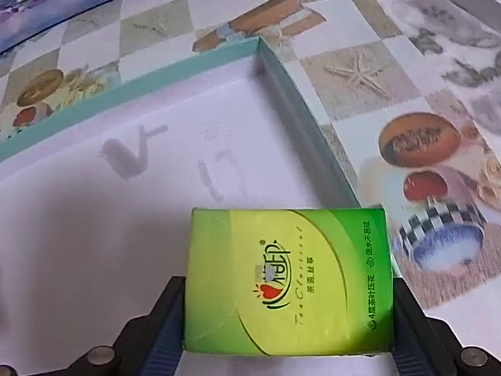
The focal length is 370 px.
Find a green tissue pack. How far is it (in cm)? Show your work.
Pixel: (274, 281)
Opposite edges: (186, 282), (391, 282)
Apparent size = 391 - 186 = 205 px
True size ≈ 6.1 cm
Distance = focal length · true size / apparent size = 370 · 6.1 / 205 = 11.0 cm
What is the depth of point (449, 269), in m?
0.174
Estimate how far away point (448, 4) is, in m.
0.279
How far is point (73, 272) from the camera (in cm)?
18.6
